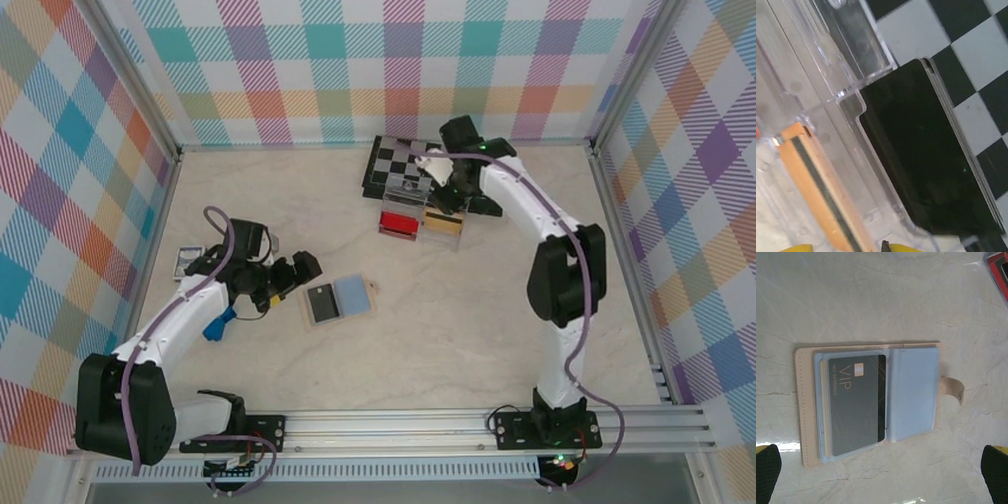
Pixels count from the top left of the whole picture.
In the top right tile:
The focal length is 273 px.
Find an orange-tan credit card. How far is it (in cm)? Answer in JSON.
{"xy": [824, 197], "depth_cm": 16.0}
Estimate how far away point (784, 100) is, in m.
0.212
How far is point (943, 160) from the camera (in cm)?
12.6
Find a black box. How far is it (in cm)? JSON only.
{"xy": [924, 155], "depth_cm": 13.0}
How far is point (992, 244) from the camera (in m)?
0.211
